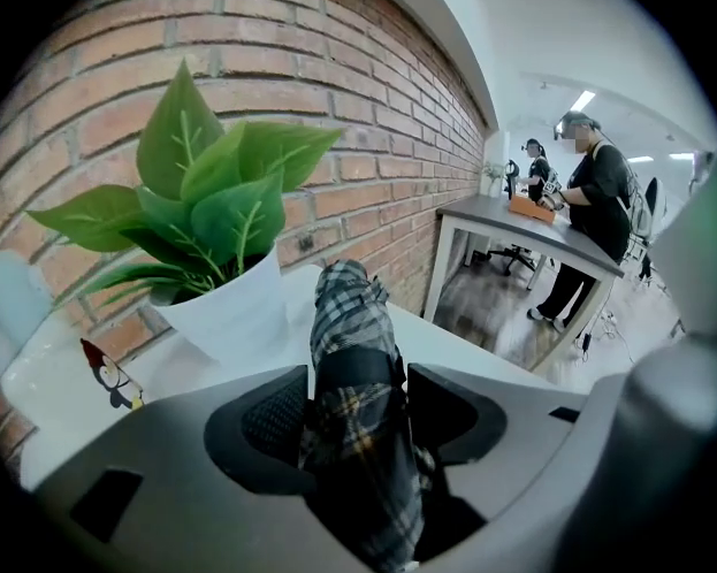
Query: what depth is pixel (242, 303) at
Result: It's roughly 11.9 cm from the lens.
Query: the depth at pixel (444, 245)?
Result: 76.7 cm, roughly.
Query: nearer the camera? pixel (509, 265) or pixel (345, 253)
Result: Pixel (345, 253), I think.
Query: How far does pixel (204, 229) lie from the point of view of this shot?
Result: That's 9.3 cm.
